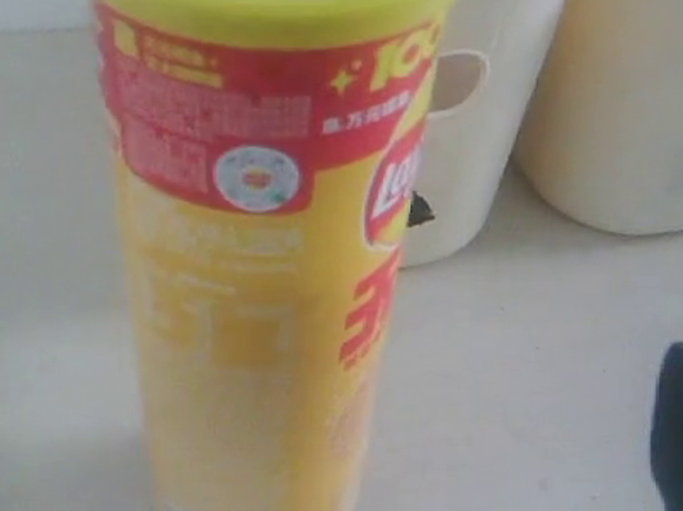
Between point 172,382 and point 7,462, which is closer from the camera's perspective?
point 172,382

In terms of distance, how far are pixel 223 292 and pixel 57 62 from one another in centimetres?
36.8

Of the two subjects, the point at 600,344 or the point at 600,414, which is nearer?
the point at 600,414

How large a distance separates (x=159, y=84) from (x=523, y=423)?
21.9cm

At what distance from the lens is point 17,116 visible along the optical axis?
446 mm

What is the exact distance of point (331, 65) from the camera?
134mm

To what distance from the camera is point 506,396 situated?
0.325 m

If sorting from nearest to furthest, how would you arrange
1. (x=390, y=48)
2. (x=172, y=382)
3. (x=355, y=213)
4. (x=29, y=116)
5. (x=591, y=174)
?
(x=390, y=48) → (x=355, y=213) → (x=172, y=382) → (x=591, y=174) → (x=29, y=116)

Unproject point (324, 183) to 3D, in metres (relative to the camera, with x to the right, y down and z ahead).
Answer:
(-0.003, -0.013, 0.152)

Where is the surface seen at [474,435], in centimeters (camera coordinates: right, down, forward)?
(4.8, 6.5, 31.1)

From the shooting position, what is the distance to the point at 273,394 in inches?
7.45

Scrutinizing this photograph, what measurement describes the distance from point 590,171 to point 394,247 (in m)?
0.212

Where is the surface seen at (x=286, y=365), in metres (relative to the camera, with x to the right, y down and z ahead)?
(-0.012, 0.024, 0.183)

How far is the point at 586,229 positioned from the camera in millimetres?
395

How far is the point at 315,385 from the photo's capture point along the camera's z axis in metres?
0.189

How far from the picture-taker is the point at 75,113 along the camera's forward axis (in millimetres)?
449

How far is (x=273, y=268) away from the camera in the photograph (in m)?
0.164

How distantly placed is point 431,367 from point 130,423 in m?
0.116

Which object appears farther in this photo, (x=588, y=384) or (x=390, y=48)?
(x=588, y=384)

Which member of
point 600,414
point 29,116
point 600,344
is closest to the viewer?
point 600,414

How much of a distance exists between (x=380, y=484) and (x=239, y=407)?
0.388ft

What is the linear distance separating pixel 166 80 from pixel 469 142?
186mm

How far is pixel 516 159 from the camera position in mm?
414
